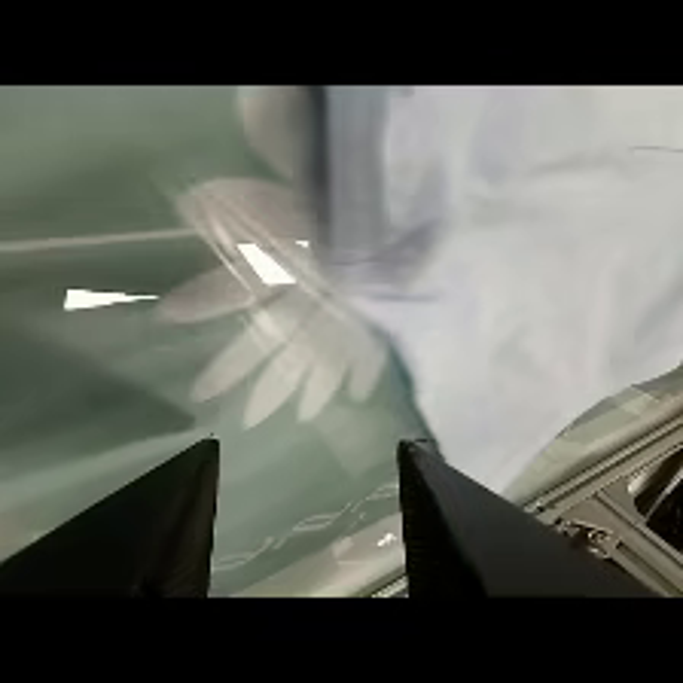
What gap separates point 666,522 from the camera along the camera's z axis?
0.63m

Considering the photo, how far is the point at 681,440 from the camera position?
537 millimetres

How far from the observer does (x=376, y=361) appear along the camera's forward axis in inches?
8.10

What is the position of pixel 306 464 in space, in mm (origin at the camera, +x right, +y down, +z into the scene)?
(-4, 33, 216)

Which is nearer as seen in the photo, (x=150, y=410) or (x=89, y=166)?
(x=89, y=166)

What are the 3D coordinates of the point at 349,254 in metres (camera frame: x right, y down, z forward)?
(0.007, -0.023, 0.171)

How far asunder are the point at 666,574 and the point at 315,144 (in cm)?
35.3

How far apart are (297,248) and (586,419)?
272 mm

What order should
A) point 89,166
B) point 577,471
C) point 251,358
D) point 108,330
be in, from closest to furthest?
point 89,166
point 108,330
point 251,358
point 577,471

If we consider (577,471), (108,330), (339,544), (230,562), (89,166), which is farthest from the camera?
(577,471)

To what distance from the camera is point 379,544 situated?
0.29m

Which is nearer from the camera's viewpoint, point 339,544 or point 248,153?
point 248,153

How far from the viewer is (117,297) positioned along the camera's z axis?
5.38 inches

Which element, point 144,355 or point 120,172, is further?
point 144,355

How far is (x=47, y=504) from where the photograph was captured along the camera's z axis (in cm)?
15.7

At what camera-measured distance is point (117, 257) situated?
0.13 meters

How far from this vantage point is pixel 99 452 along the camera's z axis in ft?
0.52

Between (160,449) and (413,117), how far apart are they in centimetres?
9.4

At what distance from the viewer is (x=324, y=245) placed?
6.44 inches

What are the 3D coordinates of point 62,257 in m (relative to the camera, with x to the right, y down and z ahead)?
(-0.043, -0.016, 0.125)

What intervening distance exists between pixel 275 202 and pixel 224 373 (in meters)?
0.04

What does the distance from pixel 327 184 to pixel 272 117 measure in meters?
0.02

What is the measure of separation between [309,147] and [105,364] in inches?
2.31
